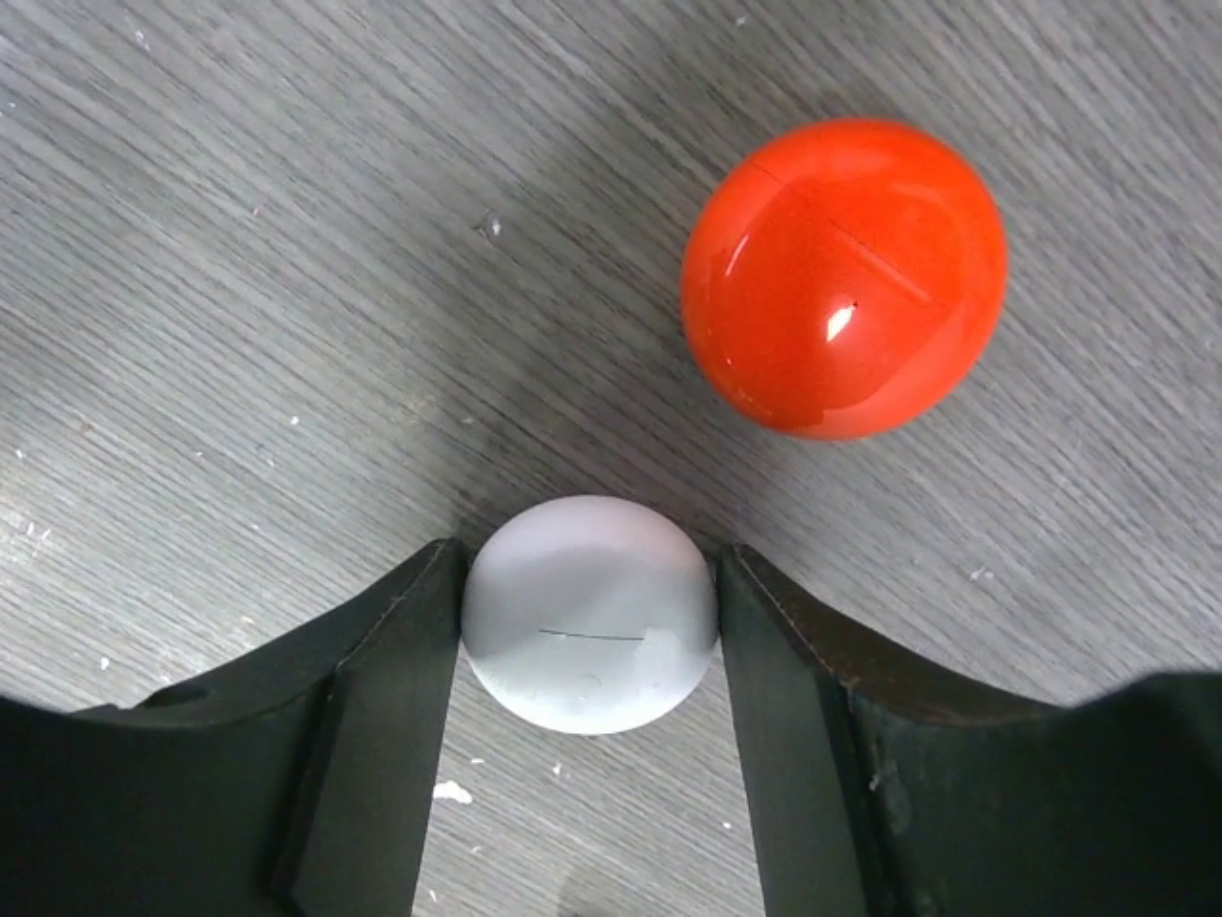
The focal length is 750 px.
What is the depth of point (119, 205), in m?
0.13
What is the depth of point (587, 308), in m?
0.13
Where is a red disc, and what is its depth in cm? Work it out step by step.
Location: (842, 291)
Opposite edges: (682, 279), (1005, 279)
Size in pixels = 1005 − 682 = 323 px
Physical size ≈ 4.8 cm
Depth = focal length × physical size / size in pixels = 750 × 4.8 / 323 = 11.1 cm
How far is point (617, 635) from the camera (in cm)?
13.2
